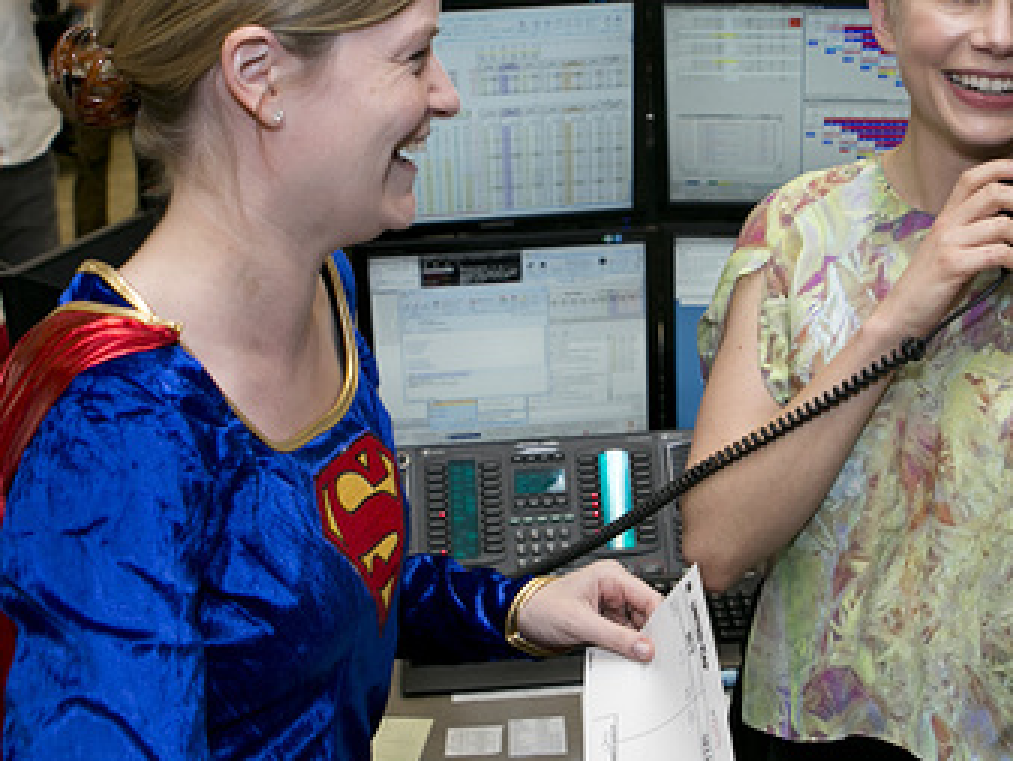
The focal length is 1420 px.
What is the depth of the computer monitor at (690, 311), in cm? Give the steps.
Endpoints: (720, 235), (679, 428)
Actual span ≈ 28.5 cm
Apparent span = √((720 − 679)² + (428 − 235)²) = 197 px
Depth = focal length × actual span ÷ apparent span = 1420 × 28.5 ÷ 197 = 205.4 cm
